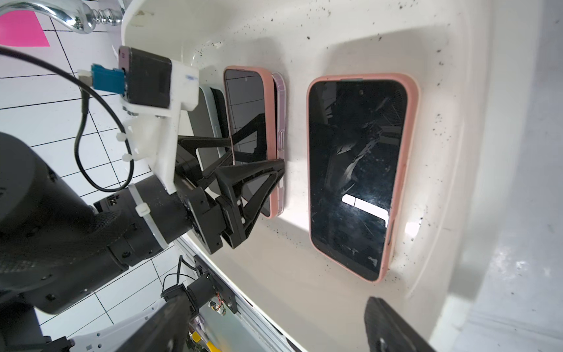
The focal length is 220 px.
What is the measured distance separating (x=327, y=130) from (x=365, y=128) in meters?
0.030

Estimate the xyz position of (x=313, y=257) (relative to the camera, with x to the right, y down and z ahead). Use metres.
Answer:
(0.038, 0.091, 0.259)

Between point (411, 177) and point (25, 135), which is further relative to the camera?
point (25, 135)

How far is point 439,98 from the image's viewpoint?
0.434 ft

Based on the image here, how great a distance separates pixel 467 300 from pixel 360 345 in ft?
0.402

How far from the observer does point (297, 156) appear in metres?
0.229

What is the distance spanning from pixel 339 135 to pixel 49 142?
71.2cm

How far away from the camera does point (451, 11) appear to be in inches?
4.63

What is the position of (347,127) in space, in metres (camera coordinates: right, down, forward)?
(0.046, -0.031, 0.156)

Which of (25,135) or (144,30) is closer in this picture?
(144,30)

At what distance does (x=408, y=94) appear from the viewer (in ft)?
0.402

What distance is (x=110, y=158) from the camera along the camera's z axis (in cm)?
62.6

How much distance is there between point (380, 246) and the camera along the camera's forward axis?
0.166 meters

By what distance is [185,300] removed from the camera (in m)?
0.091

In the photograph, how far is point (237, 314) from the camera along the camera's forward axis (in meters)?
0.543

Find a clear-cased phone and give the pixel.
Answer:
[279, 140]

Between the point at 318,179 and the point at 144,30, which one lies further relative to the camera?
the point at 144,30

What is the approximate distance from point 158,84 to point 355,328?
0.237m
